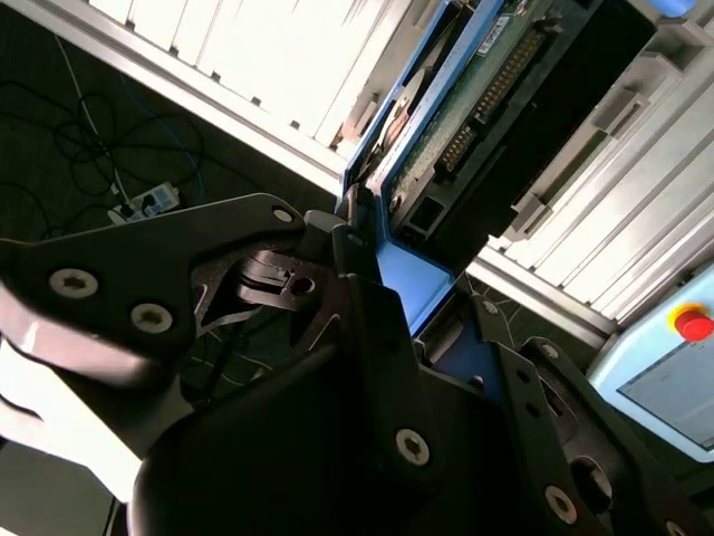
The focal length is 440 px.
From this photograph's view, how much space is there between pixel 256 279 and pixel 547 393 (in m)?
0.081

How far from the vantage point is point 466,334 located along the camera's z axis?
0.119m

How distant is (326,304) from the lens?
103 mm

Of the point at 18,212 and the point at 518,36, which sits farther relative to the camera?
the point at 18,212

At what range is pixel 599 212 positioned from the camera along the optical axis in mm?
427

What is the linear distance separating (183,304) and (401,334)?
0.137 feet

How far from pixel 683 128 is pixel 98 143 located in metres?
1.388

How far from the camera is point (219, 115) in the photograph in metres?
0.402

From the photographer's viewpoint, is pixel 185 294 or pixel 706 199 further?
pixel 706 199

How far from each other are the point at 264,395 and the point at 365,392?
0.016 meters

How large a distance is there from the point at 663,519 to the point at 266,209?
105 mm

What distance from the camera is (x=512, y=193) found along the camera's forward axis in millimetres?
126

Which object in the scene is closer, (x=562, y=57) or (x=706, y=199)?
(x=562, y=57)

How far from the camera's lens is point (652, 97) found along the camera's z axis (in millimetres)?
375

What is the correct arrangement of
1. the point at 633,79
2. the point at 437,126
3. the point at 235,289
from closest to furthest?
1. the point at 235,289
2. the point at 437,126
3. the point at 633,79

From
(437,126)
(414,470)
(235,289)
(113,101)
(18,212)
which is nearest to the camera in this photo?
(414,470)

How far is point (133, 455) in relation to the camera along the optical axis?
0.061 meters

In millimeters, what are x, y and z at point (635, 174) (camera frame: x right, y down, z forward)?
(261, -85, 407)

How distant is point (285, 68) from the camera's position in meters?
0.381

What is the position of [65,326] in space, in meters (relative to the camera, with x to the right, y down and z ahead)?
(-0.041, 0.009, 0.062)

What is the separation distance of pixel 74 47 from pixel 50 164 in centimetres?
35.5

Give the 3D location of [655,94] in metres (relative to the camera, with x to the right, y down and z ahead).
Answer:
(0.257, -0.147, 0.374)

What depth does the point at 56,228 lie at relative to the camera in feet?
4.589
